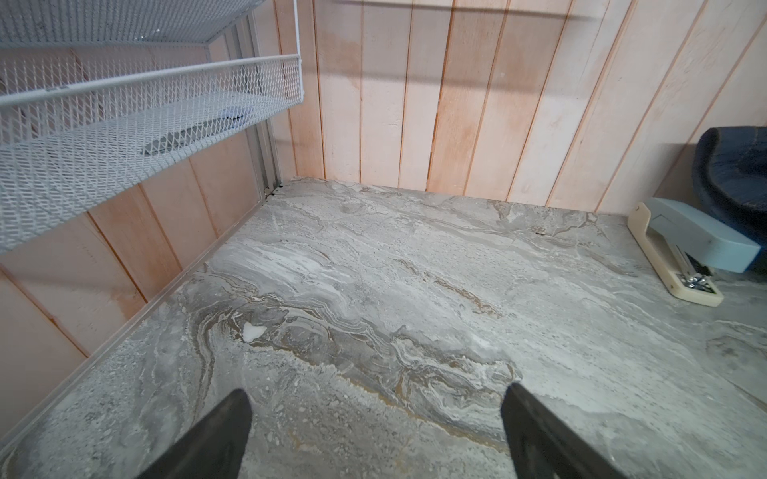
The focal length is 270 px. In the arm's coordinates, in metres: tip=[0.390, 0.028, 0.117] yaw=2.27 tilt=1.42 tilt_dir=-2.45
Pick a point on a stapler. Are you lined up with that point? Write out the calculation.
Stapler: pixel (684, 248)
Spot straight below the gripper: below the picture
Offset right in the picture ≈ 0.335 m
Offset up in the picture ≈ 0.179 m
Picture right, in the arm's axes = (cos(yaw), sin(yaw)) = (cos(2.27), sin(2.27)) = (-0.644, 0.765)
Picture up, in the arm's axes = (-sin(yaw), cos(yaw)) = (-0.765, -0.644)
Move = offset right * picture right + offset up * picture up = 0.335 * (-0.644, 0.765) + 0.179 * (-0.765, -0.644) = (-0.353, 0.141) m
New position = tip + move = (0.390, 0.028) + (-0.353, 0.141) = (0.037, 0.169) m
Distance to move = sqrt((-0.353)^2 + 0.141^2) = 0.380 m
Lined up (within 0.02 m)? 0.380 >= 0.02, so no
